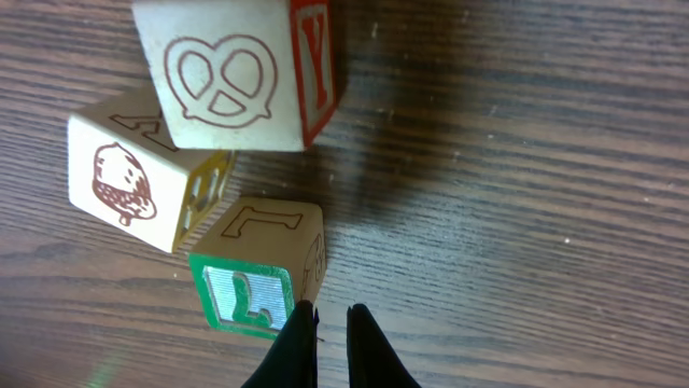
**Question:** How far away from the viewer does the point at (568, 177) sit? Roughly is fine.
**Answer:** 4 inches

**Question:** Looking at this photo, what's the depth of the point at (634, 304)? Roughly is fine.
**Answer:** 4 inches

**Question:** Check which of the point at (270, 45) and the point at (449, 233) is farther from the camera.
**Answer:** the point at (449, 233)

